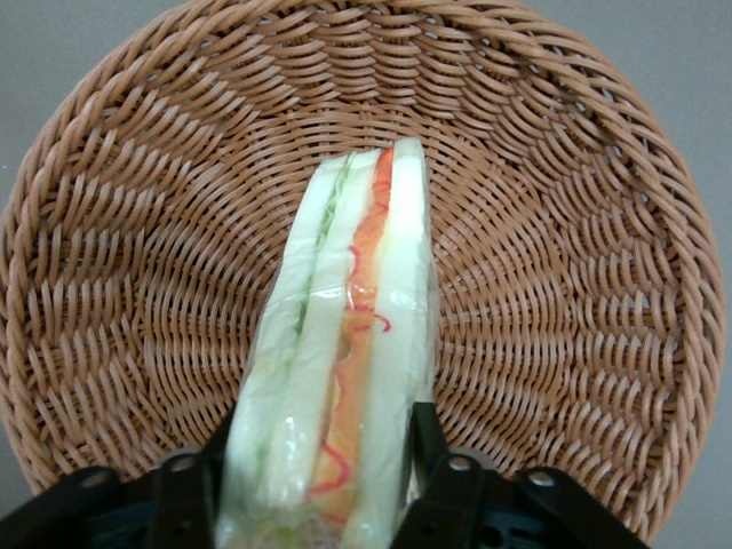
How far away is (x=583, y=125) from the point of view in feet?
0.55

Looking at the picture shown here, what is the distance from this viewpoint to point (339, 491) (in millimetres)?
124

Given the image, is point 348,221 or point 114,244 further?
point 114,244

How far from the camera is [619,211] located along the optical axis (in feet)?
0.59

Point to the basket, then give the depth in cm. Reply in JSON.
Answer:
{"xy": [138, 228], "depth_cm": 21.1}

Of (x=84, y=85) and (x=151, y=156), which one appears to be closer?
(x=84, y=85)

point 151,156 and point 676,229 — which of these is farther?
point 151,156

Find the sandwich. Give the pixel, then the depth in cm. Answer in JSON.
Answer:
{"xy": [344, 365], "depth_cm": 13.8}

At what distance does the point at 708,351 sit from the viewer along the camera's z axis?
17.0 cm

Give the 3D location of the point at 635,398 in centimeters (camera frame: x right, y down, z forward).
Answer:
(11.5, 5.1, 19.0)

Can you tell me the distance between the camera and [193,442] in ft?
0.75

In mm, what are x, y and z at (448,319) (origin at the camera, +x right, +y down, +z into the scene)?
(38, 19, 214)

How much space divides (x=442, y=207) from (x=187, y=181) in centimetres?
12.2

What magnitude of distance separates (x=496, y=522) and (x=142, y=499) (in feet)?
0.28

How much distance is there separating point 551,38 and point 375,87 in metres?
0.07

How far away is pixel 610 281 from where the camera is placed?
7.77 inches

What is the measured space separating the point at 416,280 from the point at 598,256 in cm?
9.6

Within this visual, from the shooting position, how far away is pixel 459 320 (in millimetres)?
215

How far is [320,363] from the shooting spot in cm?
13.9
